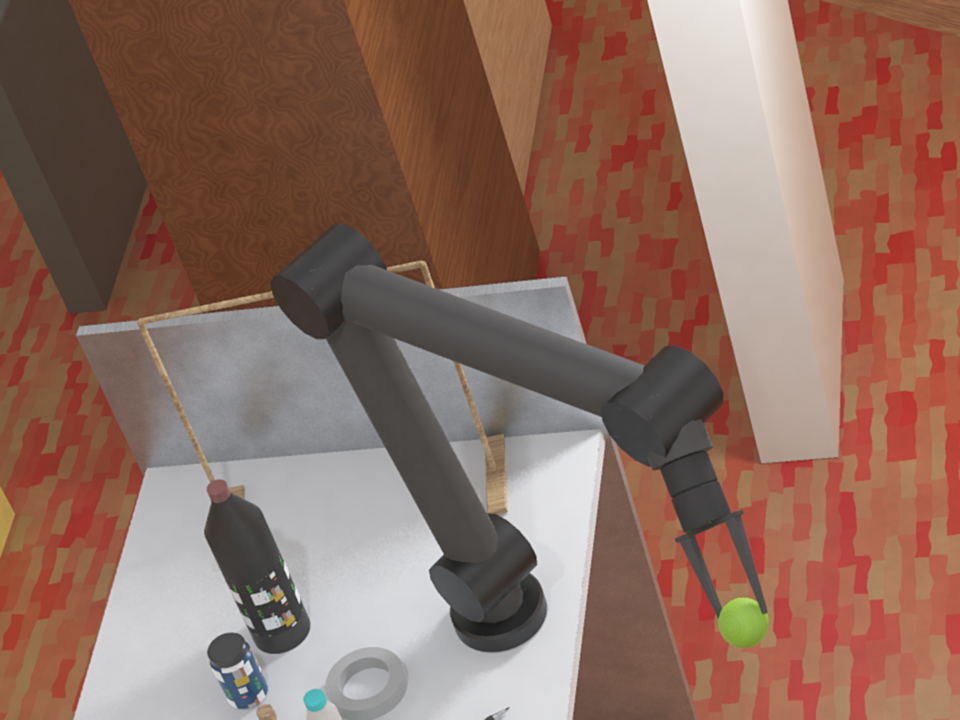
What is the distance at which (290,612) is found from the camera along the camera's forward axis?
12.074ft

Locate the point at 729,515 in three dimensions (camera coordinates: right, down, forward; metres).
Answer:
(0.305, 0.190, 3.117)

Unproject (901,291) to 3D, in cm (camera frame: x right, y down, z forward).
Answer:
(84.0, -13.7, 508.9)

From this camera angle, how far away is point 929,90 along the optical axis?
5.522 m

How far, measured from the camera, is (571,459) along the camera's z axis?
12.661 ft

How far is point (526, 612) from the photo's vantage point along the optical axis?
3.610 metres

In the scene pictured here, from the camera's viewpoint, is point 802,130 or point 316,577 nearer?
point 316,577

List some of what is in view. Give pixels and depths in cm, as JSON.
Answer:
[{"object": "cylinder", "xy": [266, 712], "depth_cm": 361.1}, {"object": "bottle", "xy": [255, 571], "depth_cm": 360.1}]

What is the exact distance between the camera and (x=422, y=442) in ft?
11.256

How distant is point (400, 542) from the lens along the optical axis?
3.821 meters

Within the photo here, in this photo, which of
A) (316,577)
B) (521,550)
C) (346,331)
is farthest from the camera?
(316,577)

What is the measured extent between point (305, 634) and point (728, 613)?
0.836 metres

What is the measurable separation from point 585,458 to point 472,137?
4.188 feet

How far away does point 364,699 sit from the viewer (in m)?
3.581

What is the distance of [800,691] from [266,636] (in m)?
1.148

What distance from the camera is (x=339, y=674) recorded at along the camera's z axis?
362.7cm

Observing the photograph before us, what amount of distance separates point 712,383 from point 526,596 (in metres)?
0.612

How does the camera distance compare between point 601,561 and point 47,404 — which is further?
point 47,404
